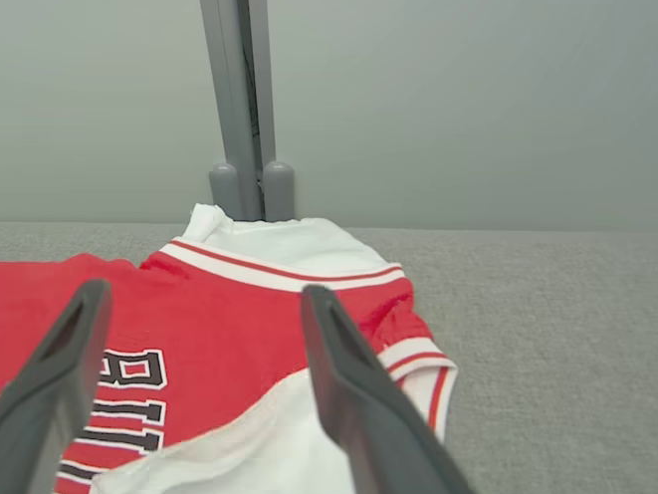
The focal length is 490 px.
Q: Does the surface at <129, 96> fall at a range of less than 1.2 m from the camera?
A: yes
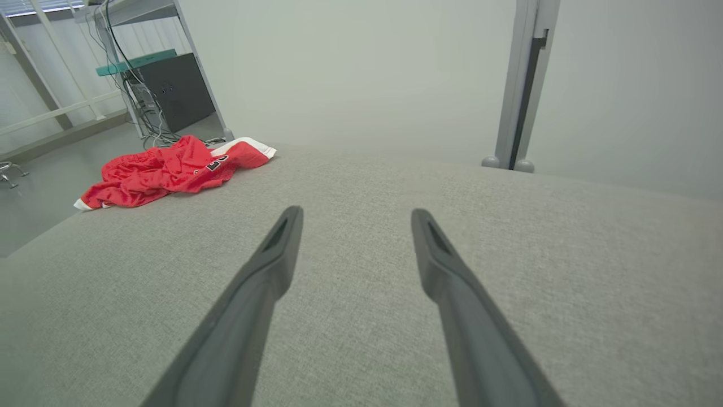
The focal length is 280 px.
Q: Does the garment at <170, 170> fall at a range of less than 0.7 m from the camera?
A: yes
